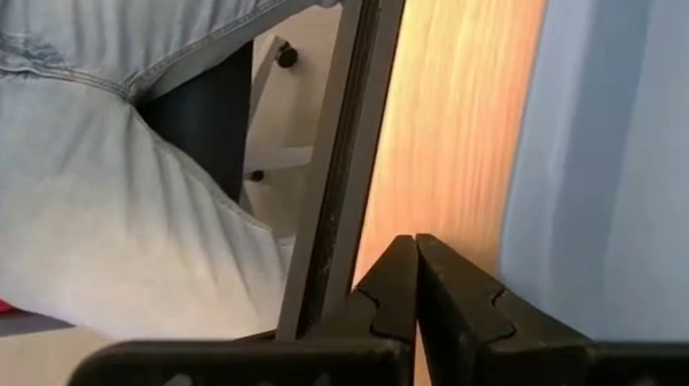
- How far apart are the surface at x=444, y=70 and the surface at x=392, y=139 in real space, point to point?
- 0.022 m
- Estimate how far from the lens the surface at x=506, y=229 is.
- 0.098 m
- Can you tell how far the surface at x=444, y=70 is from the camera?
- 0.107 m
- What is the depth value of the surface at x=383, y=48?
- 0.113 m
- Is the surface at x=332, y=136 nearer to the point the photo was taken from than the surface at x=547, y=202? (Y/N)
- N
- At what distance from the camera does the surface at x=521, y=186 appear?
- 0.098 m
